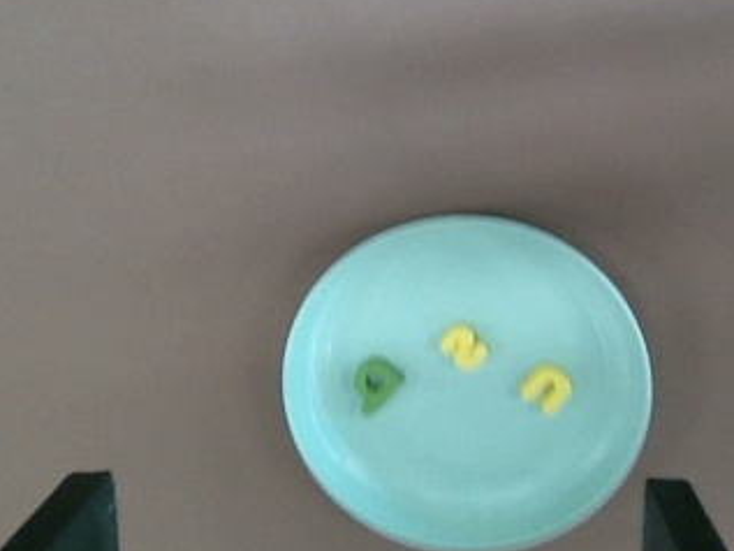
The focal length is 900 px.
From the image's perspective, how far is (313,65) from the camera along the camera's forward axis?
0.462 meters

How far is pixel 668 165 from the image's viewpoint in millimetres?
453

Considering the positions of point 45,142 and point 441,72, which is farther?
point 45,142

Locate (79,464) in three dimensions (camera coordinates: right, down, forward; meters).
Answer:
(-0.170, 0.111, 0.565)

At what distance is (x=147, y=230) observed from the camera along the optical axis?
506 mm

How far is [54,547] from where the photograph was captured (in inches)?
5.30

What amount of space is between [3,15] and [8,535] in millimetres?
318

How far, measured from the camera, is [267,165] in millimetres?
484

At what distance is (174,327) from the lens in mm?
524

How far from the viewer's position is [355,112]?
467 mm

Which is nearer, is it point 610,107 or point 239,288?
point 610,107

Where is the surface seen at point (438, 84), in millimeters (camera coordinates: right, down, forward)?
(37, -99, 456)

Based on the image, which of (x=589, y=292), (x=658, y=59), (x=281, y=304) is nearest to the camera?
(x=658, y=59)

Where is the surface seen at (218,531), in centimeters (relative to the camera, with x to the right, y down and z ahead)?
(-8.8, 15.2, 56.8)

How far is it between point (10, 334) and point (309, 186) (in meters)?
0.199

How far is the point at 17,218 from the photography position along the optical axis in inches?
20.26

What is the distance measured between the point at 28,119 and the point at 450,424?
11.26 inches

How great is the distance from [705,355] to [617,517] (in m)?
0.112

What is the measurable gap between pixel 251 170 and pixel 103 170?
0.269 ft

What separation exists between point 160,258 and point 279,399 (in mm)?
105

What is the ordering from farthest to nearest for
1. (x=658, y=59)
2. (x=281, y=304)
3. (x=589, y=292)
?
(x=281, y=304), (x=589, y=292), (x=658, y=59)

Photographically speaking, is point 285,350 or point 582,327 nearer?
point 582,327

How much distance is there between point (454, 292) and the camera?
48.9 cm
